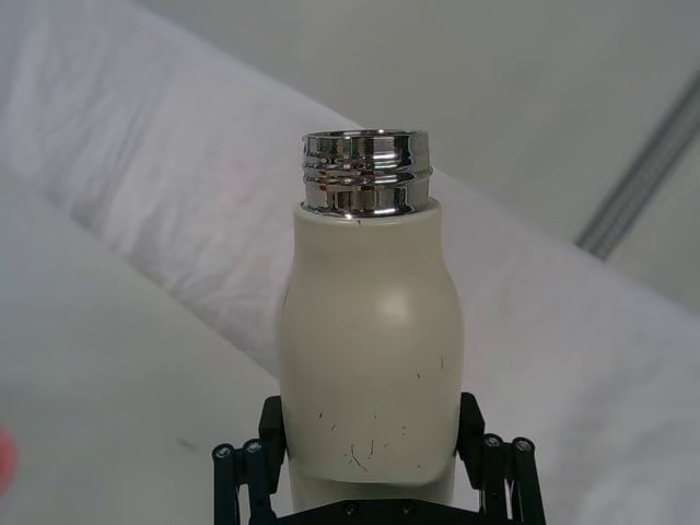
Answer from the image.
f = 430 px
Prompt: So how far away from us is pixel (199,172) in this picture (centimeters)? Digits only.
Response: 61.6

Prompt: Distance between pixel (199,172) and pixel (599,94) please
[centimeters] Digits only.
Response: 60.9

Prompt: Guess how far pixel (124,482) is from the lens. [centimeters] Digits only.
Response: 31.1

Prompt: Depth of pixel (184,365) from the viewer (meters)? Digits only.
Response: 0.460

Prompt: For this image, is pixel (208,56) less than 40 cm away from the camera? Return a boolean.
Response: False

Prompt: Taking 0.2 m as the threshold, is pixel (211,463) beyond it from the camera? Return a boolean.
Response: True

